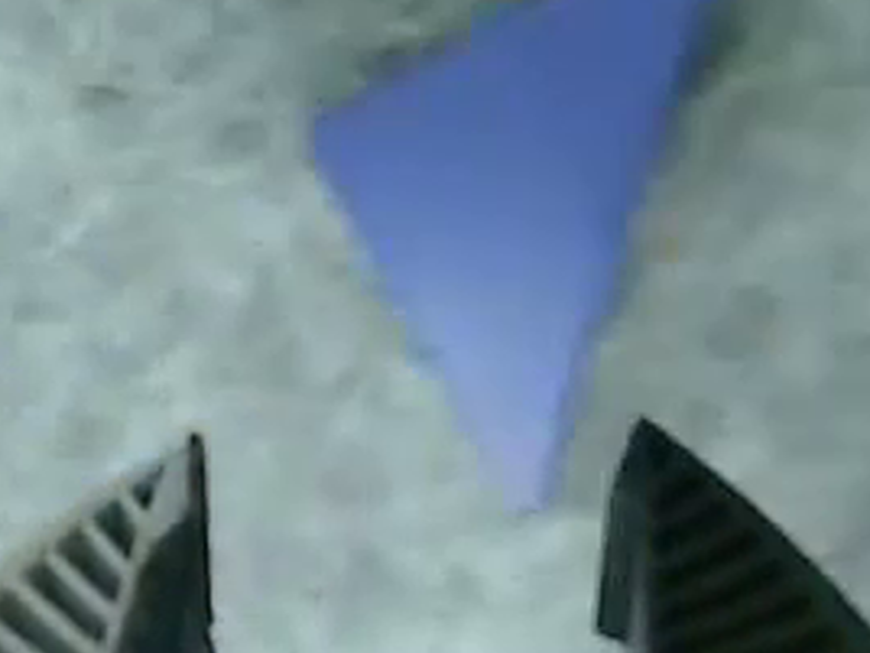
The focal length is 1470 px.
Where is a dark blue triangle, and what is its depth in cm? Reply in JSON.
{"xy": [530, 170], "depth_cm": 14.3}
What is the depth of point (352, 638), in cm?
16.7
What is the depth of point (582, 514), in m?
0.159
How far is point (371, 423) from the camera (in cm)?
16.0
